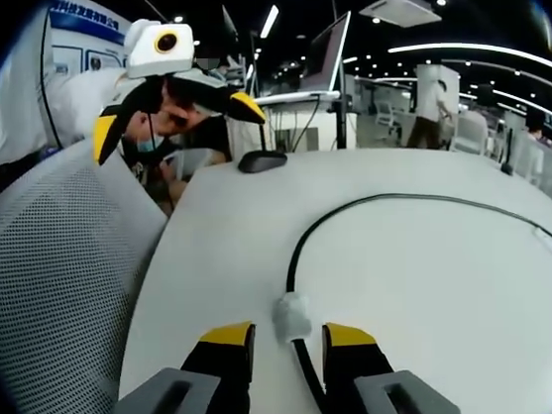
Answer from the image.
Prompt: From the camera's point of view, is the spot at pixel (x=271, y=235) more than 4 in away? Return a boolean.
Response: true

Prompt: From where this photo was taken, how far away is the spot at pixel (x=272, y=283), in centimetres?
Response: About 16.3 cm.

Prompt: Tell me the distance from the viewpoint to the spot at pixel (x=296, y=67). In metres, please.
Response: 4.426 m from the camera.

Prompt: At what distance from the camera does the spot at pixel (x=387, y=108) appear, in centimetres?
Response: Estimated at 340.9 cm.

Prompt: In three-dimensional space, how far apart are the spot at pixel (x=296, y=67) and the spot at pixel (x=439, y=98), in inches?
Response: Estimated: 137.7 in.

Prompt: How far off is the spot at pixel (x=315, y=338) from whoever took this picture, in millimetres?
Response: Depth: 116 mm.

